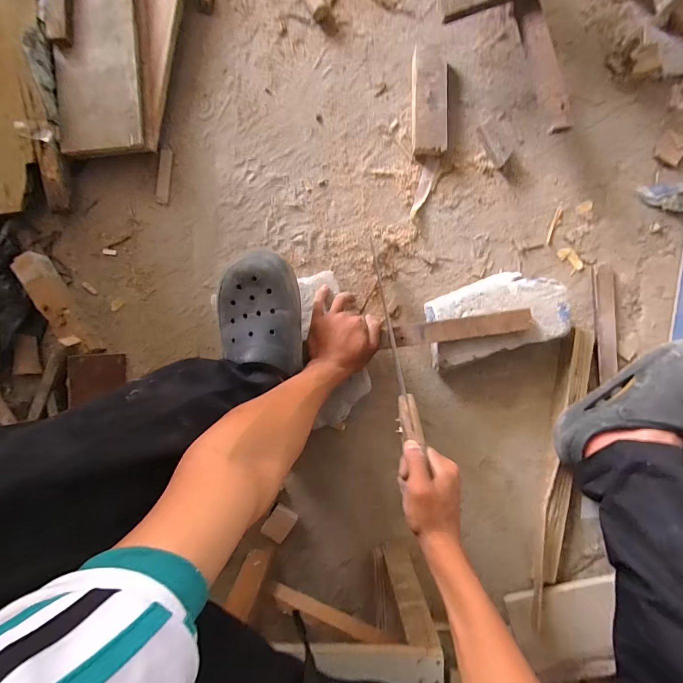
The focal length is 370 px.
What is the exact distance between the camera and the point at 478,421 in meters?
0.658

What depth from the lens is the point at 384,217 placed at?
637 mm

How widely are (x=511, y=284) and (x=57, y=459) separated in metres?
0.575

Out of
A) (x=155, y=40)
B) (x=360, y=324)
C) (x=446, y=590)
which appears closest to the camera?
(x=446, y=590)

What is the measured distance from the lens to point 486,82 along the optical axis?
621mm

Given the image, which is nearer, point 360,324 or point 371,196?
point 360,324

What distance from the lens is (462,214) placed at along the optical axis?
63.2 centimetres

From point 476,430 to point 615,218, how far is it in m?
0.428

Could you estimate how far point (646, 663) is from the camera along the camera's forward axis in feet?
1.380

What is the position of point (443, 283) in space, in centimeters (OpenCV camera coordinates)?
(17.7, -10.0, 63.6)

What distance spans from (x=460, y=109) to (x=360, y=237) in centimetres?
27.1

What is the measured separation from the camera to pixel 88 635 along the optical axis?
157mm

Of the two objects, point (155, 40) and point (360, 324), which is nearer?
point (360, 324)

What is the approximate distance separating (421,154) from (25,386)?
31.49 inches

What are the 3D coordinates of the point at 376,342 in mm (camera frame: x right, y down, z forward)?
(51, 1, 534)

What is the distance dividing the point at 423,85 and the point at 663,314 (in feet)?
1.812

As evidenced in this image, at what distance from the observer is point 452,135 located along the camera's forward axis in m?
0.625

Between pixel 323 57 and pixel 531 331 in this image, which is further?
pixel 323 57

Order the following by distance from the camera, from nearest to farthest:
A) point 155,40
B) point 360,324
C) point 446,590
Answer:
point 446,590, point 360,324, point 155,40

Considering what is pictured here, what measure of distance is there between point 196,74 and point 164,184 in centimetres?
19.8

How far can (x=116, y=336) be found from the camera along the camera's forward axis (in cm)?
66.1

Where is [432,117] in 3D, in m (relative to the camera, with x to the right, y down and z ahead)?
(0.146, -0.358, 0.591)

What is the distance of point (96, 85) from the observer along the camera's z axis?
605mm
